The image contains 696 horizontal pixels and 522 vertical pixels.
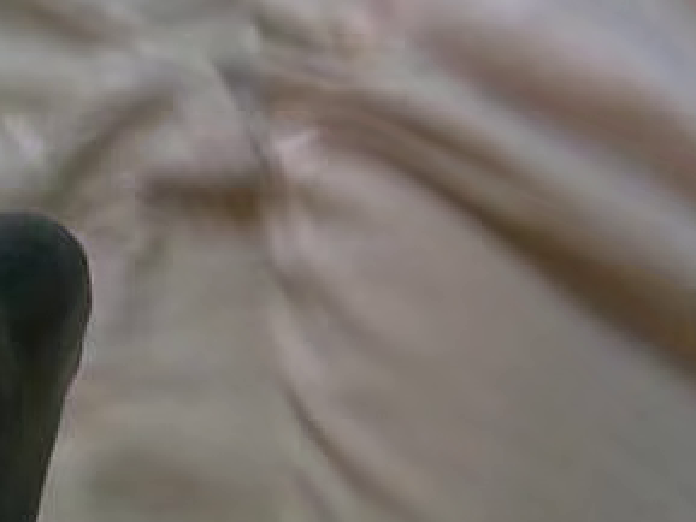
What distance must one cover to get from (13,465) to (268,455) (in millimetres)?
281

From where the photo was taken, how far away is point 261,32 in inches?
17.26

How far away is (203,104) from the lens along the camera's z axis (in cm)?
41.6

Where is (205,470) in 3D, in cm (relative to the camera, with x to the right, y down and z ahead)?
(-5.2, 7.6, 35.3)

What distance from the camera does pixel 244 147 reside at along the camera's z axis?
0.408 m

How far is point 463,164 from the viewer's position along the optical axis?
0.299 meters

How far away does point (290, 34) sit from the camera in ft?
1.150

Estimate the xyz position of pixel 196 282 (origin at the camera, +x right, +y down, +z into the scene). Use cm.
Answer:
(-6.1, 0.8, 38.7)

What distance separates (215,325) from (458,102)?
0.135m

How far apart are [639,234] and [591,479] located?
7.4 cm

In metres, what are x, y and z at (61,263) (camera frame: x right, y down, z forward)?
(-0.029, 0.000, 0.096)

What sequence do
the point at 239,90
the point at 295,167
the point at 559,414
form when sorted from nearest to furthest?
the point at 559,414 < the point at 295,167 < the point at 239,90

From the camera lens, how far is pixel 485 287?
0.287 m

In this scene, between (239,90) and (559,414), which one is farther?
(239,90)

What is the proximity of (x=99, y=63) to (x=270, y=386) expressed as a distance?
167mm

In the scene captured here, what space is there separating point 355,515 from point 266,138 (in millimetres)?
188

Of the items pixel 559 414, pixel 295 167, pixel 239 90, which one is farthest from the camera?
pixel 239 90

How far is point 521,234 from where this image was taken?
0.290 m

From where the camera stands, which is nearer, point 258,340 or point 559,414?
point 559,414

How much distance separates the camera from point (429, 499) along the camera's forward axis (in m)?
0.262

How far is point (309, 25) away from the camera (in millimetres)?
341

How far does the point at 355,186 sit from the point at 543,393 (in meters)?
0.089

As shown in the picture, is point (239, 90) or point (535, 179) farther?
point (239, 90)
